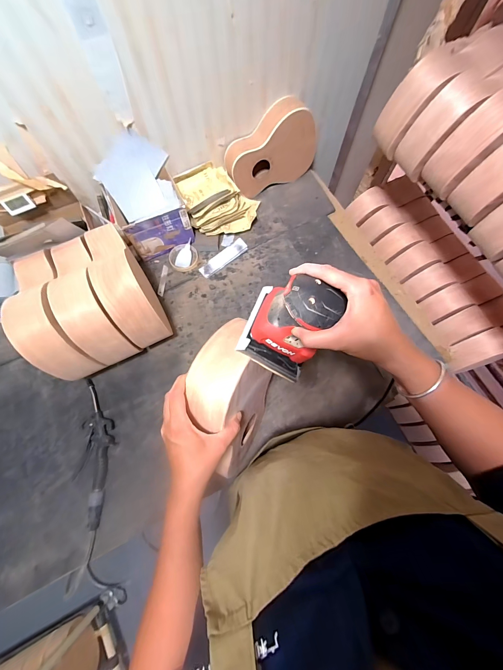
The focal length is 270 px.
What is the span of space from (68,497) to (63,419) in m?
0.17

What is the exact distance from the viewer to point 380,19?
24.57 inches

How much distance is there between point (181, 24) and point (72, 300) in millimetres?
548

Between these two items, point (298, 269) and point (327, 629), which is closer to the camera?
point (327, 629)

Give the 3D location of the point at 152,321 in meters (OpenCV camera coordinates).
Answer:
(-0.205, -0.027, 0.553)

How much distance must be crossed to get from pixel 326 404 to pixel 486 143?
582 mm

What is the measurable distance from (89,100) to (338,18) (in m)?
0.57

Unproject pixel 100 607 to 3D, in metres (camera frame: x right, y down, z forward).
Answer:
(-0.597, 1.076, 1.055)

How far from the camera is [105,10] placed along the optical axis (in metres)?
0.44

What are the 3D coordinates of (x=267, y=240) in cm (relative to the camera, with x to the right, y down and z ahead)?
(4.9, -28.4, 80.0)

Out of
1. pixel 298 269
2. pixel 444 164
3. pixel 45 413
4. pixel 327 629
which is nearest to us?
pixel 327 629

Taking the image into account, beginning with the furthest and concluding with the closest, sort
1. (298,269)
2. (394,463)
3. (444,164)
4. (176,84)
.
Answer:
(176,84), (444,164), (298,269), (394,463)

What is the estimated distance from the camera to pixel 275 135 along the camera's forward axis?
0.71 metres

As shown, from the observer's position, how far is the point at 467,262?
0.79m

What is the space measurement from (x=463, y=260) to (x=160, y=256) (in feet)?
2.94

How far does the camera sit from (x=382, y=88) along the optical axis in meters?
0.81

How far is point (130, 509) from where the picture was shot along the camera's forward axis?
0.60m

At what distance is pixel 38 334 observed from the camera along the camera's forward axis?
1.602 feet

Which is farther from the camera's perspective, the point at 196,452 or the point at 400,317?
the point at 400,317

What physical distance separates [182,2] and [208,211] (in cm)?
35.8

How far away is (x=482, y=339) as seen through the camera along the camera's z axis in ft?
2.30

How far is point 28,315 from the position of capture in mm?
487

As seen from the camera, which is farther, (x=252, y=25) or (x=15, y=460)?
(x=15, y=460)
